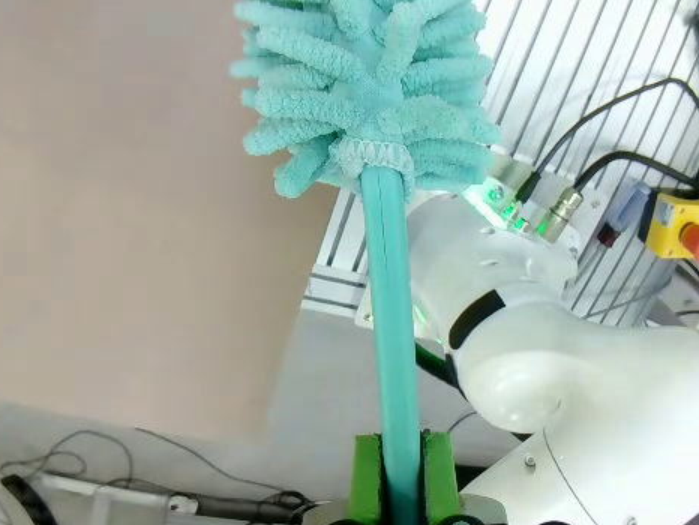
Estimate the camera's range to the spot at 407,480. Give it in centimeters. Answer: Around 12.3cm.
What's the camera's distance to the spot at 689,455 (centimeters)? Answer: I'd say 24.3cm.
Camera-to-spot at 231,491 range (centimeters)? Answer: About 182.2cm.
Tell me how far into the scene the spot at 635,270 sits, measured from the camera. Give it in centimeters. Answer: I'd say 65.5cm.
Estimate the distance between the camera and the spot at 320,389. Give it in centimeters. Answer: 163.8cm from the camera.
